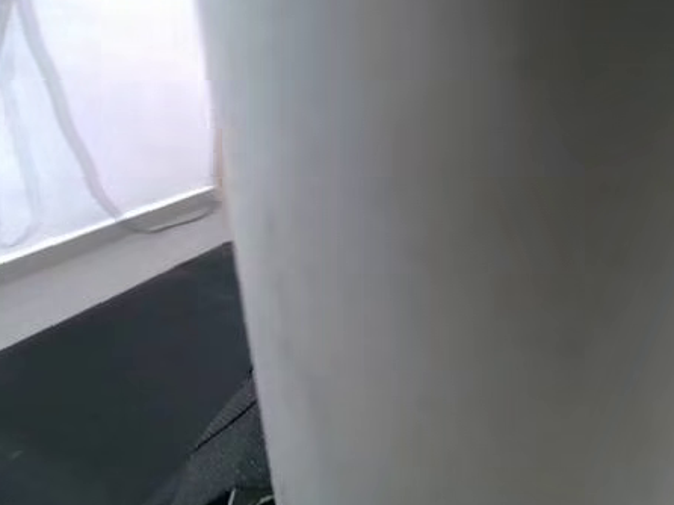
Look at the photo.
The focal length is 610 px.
What distance is point (x=97, y=469) from the camera at?
Answer:
around 30.9 cm
What distance is the white leg at pixel (x=511, y=189) from the camera at?
Answer:
around 4.1 cm
What distance is point (x=234, y=461) from the camera at?
Answer:
around 7.2 cm
What distance is point (x=585, y=363) from the camera at?
Answer:
around 4.5 cm
What distance is point (x=100, y=484) from the camera at?
Answer:
around 30.1 cm
What distance is point (x=585, y=274) from the camera at?
Answer:
around 4.2 cm
Depth estimate for point (x=269, y=277), please.
Answer:
around 5.6 cm
How far into the scene is point (x=330, y=350), counting from the camera?
Answer:
around 5.3 cm
